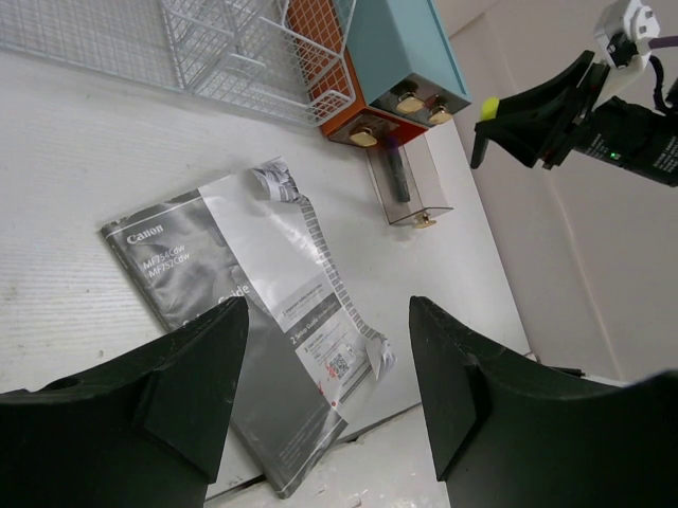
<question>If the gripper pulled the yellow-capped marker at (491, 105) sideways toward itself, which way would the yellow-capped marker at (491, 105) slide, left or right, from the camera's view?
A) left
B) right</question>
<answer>A</answer>
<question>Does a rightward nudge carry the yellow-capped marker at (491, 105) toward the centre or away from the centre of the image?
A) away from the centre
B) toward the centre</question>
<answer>A</answer>
